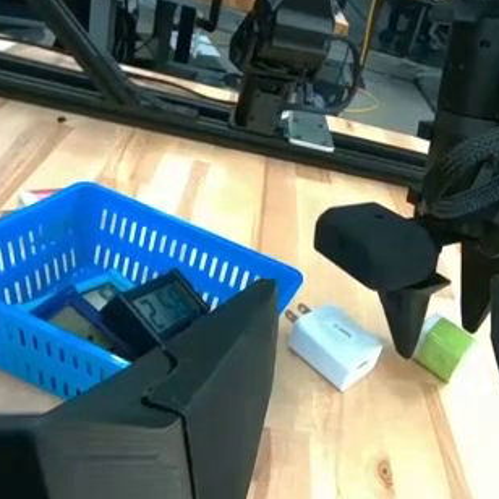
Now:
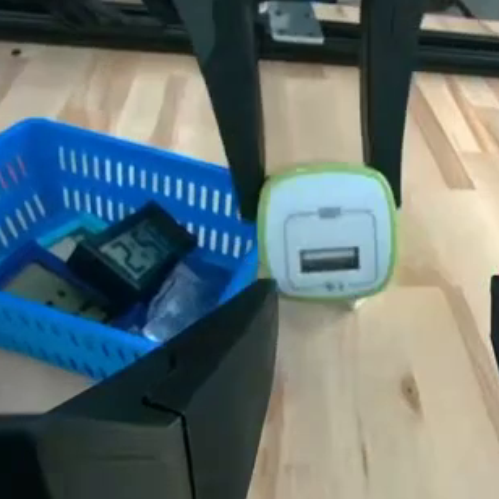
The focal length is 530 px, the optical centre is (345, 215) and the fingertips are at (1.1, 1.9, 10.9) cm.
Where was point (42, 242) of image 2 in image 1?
[78, 289]
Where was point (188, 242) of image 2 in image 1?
[202, 309]
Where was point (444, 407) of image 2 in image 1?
[414, 490]
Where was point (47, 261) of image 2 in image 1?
[81, 306]
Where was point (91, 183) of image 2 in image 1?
[124, 245]
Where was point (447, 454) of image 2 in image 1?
out of view
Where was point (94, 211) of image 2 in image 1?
[120, 271]
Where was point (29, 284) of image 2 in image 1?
[64, 325]
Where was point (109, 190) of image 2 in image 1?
[139, 253]
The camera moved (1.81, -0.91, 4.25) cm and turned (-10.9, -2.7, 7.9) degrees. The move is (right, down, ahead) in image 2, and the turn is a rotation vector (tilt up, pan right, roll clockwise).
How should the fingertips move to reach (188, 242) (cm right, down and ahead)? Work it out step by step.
In image 1: (202, 309)
Lens distortion: small
With the camera's turn undone = (202, 309) rotated by (10.9, 2.7, -7.9) degrees = (238, 223)
Disparity in x = 238 − 188 = 50 px
Pixels from centre = 238 − 345 = -107 px
Depth = (focal length × move right − pixels from centre × move ahead) / disparity = (530 × 1.81 − (-107) × 4.25) / 50 = (959.3 − (-454.75)) / 50 = 1414.05 / 50 = 28.3 cm
Right of the camera = (x − centre x) × depth / focal length = (188 − 345) × 28.3 / 530 = -8.4 cm
Down from the camera = (y − centre y) × depth / focal length = (242 − 215) × 28.3 / 530 = 1.4 cm
Offset = (right, down, depth) − fingertips = (-8.4, 1.4, 28.3) − (1.1, 1.9, 10.9) = (-9.5, -0.5, 17.4) cm
If I closed now, would that point be between the fingertips? no
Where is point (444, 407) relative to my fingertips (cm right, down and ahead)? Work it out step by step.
In image 1: (414, 490)
Lens distortion: small
With the camera's turn undone = (414, 490) rotated by (10.9, 2.7, -7.9) degrees = (462, 362)
Disparity in y = 362 − 407 = -45 px
Pixels from centre = 362 − 215 = 147 px
Depth = (focal length × move down − pixels from centre × move ahead) / disparity = (530 × (-0.91) − 147 × 4.25) / (-45) = (-482.3 − 624.75) / (-45) = -1107.05 / (-45) = 24.6 cm
Right of the camera = (x − centre x) × depth / focal length = (444 − 345) × 24.6 / 530 = 4.6 cm
Down from the camera = (y − centre y) × depth / focal length = (407 − 215) × 24.6 / 530 = 8.9 cm
Offset = (right, down, depth) − fingertips = (4.6, 8.9, 24.6) − (1.1, 1.9, 10.9) = (3.5, 7.0, 13.7) cm
If I closed now, would that point be between the fingertips? no
